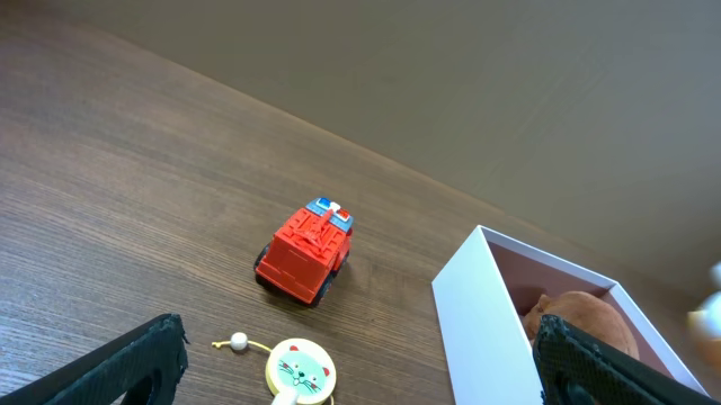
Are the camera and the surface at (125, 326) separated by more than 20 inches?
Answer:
no
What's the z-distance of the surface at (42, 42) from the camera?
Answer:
0.449 meters
